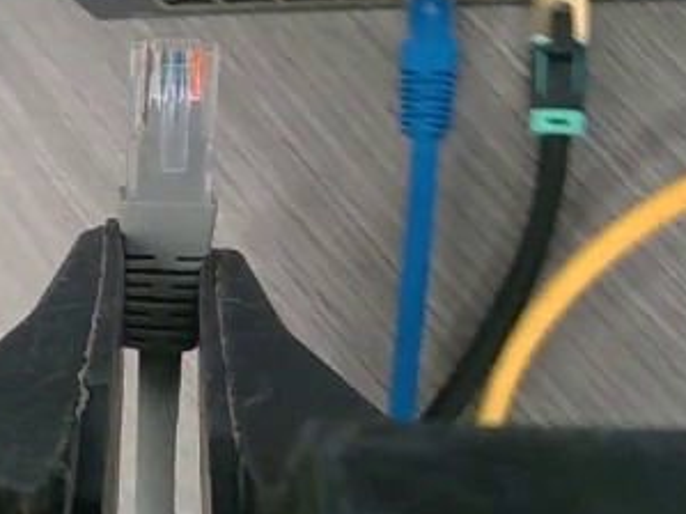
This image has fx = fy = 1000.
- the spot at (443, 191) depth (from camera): 9.8 inches
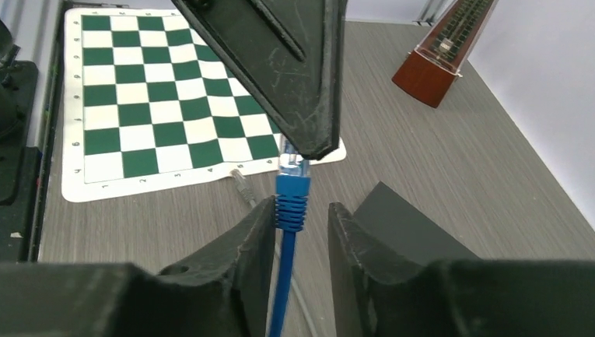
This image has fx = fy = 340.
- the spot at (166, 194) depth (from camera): 14.8 inches
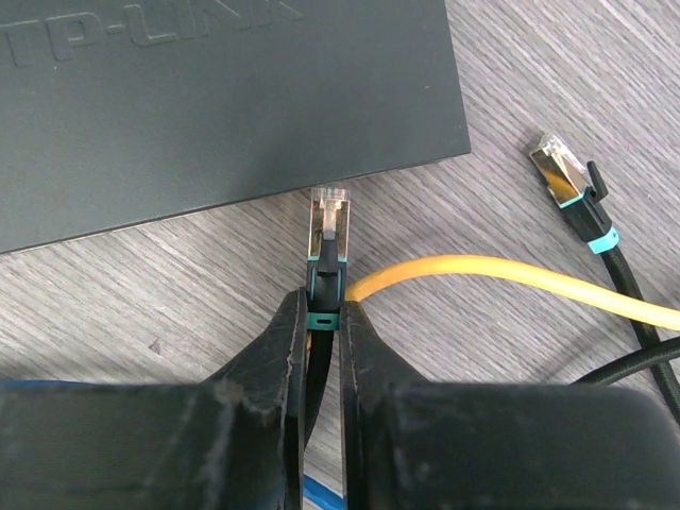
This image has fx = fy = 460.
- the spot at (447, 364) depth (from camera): 6.6 inches
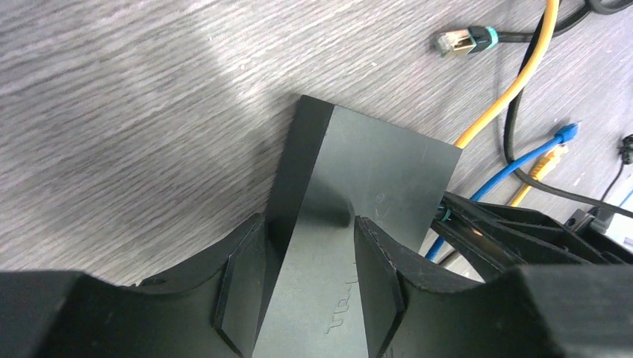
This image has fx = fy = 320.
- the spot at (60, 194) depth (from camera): 4.2 inches
